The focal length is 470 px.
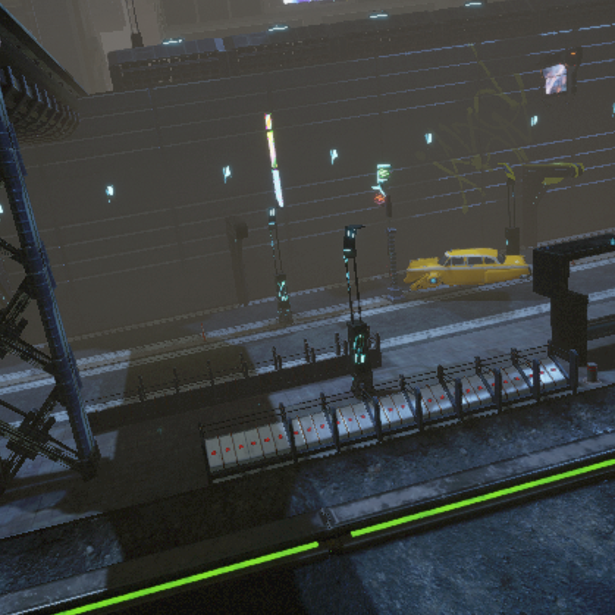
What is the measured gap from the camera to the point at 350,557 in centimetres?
1142

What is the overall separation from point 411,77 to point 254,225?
38.4 ft

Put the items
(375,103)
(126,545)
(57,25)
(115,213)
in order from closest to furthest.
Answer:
1. (126,545)
2. (115,213)
3. (375,103)
4. (57,25)

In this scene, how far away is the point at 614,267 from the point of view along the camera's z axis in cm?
2502

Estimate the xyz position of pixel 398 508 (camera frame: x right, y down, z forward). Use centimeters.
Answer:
(200, 460, 1170)

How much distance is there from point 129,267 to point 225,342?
7.46m

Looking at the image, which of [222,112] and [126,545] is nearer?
[126,545]

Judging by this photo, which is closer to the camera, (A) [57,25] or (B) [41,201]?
(B) [41,201]

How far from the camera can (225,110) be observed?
23098 mm

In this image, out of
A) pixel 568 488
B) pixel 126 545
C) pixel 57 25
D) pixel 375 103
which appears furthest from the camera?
pixel 57 25

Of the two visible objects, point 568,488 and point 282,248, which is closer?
point 568,488

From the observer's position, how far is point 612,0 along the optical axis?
2980 cm

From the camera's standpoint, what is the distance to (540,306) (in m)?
21.4

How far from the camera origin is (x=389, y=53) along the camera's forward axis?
2528 cm

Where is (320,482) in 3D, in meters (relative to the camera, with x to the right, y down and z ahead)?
(0.25, 4.53, 12.92)

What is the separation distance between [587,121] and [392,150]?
41.1ft

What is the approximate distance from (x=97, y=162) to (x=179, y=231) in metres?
5.38

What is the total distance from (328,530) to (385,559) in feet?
4.54

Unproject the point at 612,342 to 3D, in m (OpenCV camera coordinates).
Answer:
(10.17, 1.07, 17.70)

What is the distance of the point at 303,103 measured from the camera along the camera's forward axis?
2428 cm

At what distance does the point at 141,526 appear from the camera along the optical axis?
11.8 metres

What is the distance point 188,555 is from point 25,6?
3791cm

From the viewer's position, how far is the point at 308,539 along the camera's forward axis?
1115cm
